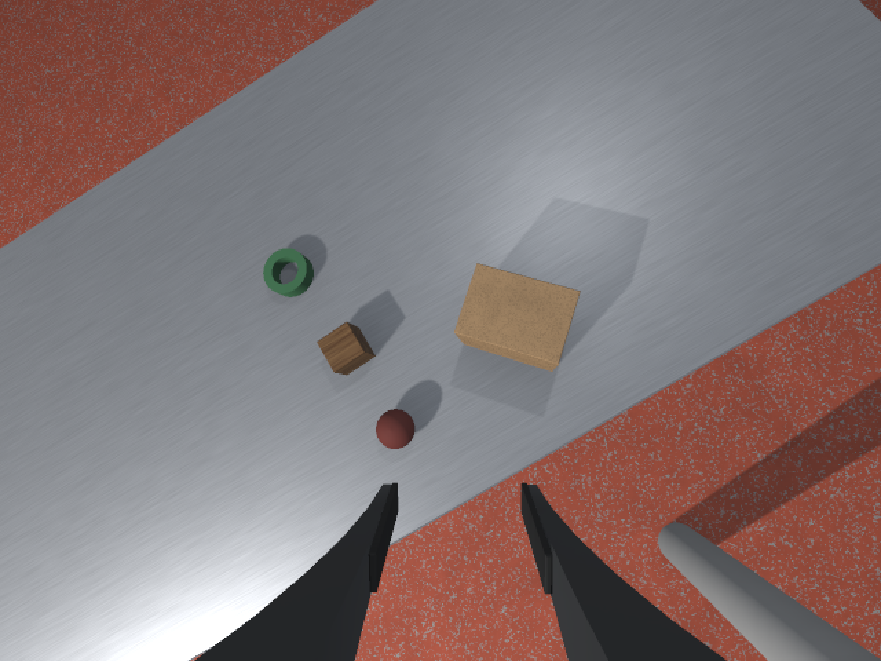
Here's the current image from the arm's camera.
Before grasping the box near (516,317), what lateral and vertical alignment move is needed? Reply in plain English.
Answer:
It needs 2.0 inches to the right and 1.2 inches up.
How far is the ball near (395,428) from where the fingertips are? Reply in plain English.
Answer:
The gap is 13.1 inches.
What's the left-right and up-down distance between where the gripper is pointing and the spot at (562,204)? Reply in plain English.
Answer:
Shift 4.5 inches to the right and 5.8 inches up.
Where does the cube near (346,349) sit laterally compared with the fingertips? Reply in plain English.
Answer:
It comes to 4.5 inches to the left.
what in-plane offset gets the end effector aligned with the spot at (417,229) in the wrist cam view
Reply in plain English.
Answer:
Move 1.8 inches to the left and 4.9 inches up to align with the spot at (417,229).
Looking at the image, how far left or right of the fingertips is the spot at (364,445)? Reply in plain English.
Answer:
Roughly 3.9 inches to the left.
